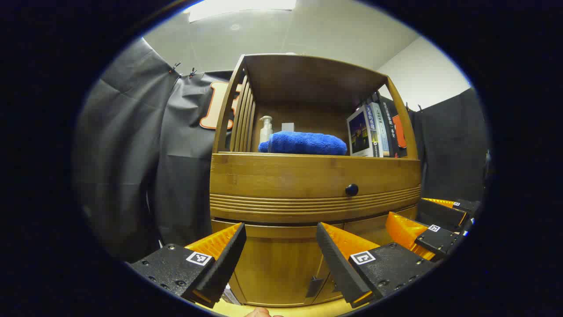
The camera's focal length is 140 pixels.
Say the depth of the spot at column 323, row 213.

8.2 inches

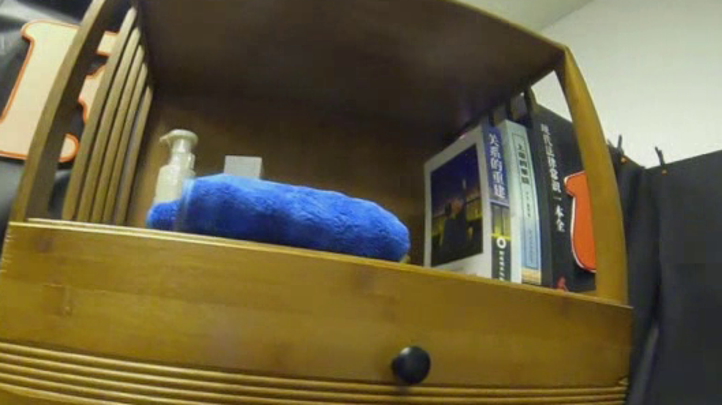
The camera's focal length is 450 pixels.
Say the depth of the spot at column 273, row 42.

20.3 inches

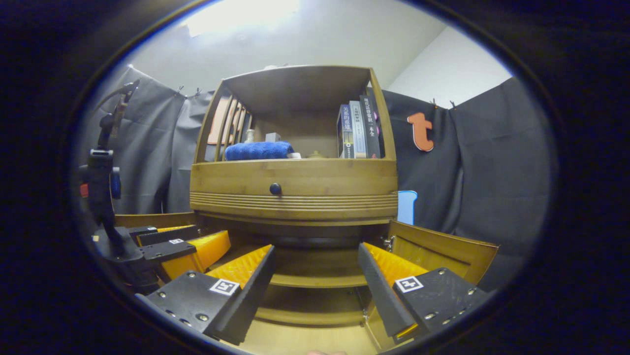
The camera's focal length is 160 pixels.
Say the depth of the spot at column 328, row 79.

18.0 inches

